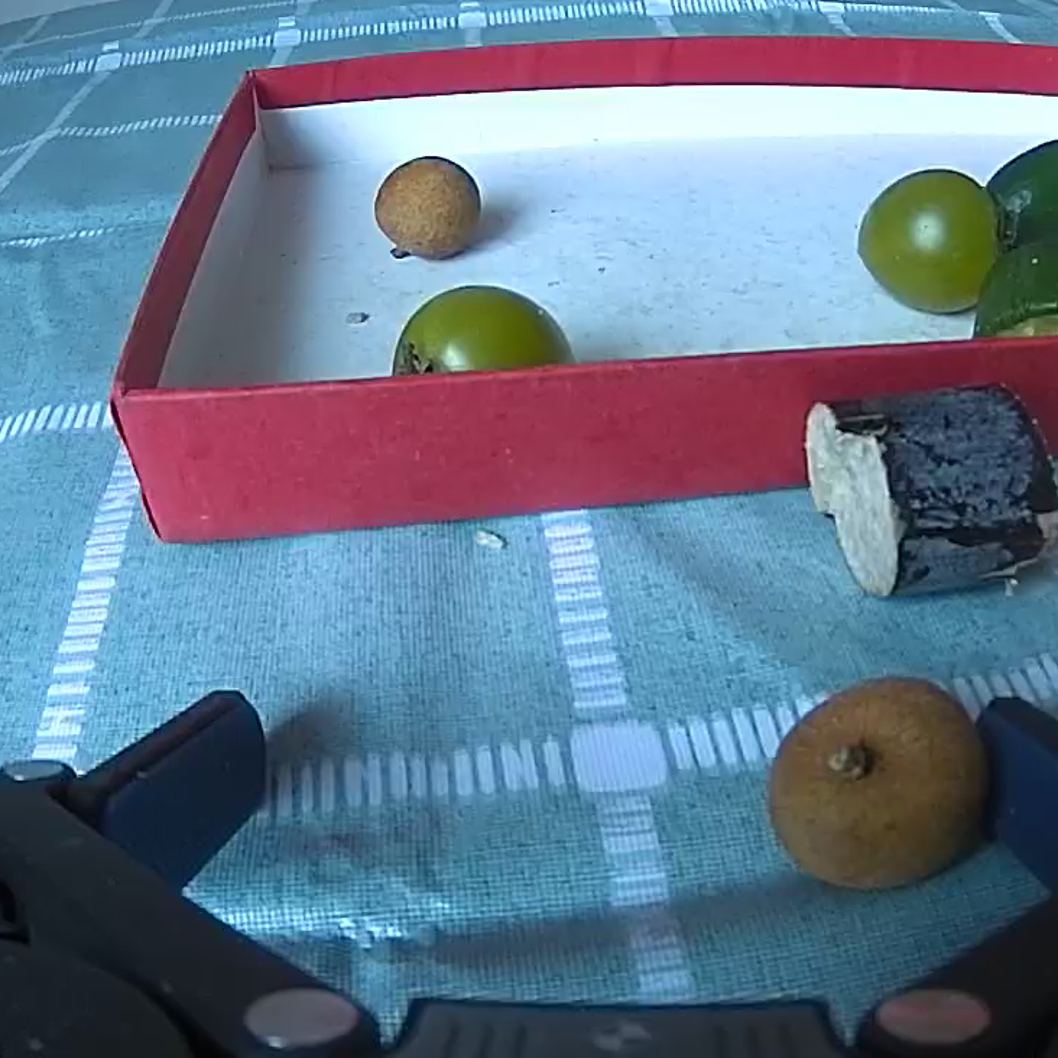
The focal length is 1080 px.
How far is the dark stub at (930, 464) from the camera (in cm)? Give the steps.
Real size ≈ 3.3 cm
Edges: (923, 392), (943, 592)
Size in pixels = √((943 - 923)² + (592 - 392)²) = 201 px
Distance = focal length · real size / size in pixels = 1080 · 3.3 / 201 = 17.7 cm
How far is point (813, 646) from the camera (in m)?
0.17
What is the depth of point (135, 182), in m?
0.33
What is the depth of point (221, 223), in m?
0.26
